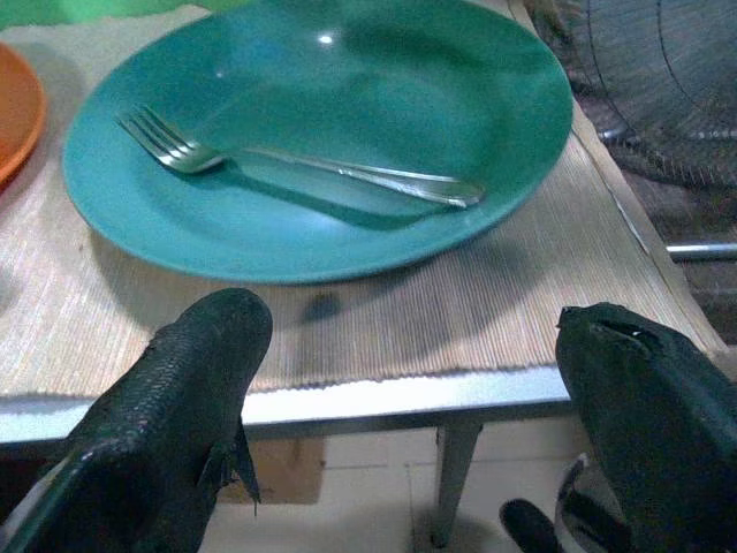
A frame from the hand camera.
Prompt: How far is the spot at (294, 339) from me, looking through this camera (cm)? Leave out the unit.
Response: 16.8

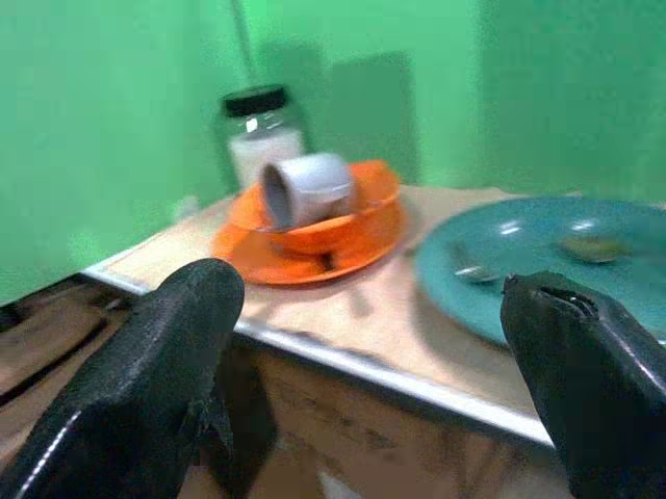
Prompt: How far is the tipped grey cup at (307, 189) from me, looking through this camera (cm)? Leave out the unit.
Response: 41.0

